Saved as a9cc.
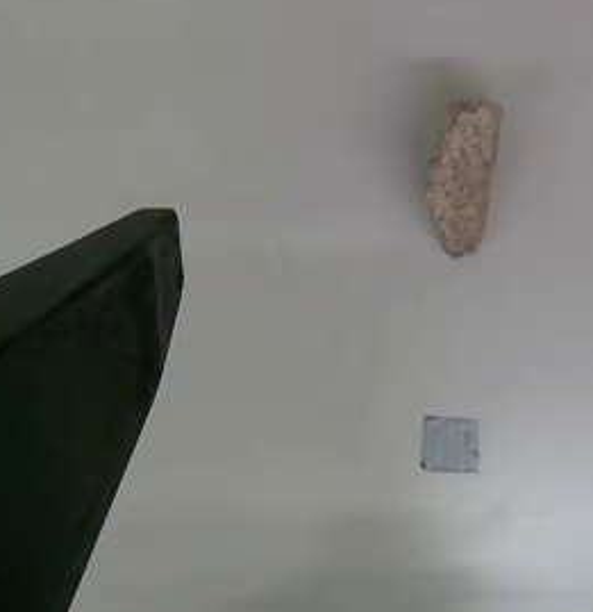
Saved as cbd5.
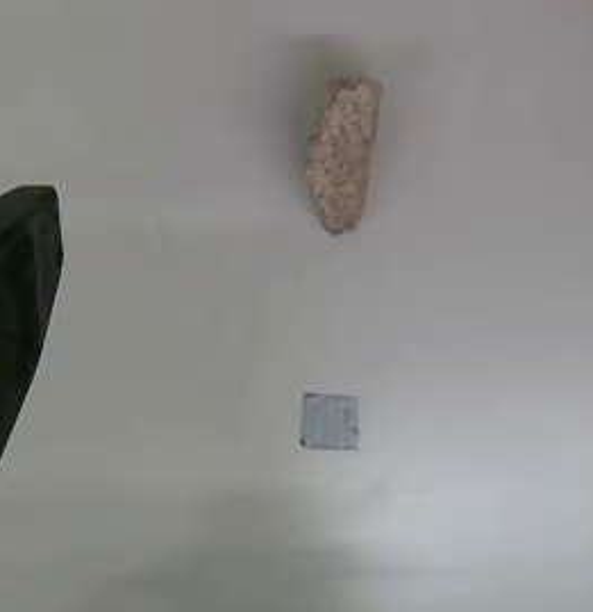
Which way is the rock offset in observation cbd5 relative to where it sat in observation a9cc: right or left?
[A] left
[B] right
A
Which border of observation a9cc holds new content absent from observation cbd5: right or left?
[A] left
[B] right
A
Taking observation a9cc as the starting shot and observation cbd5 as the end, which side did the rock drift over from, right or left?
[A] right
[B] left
A
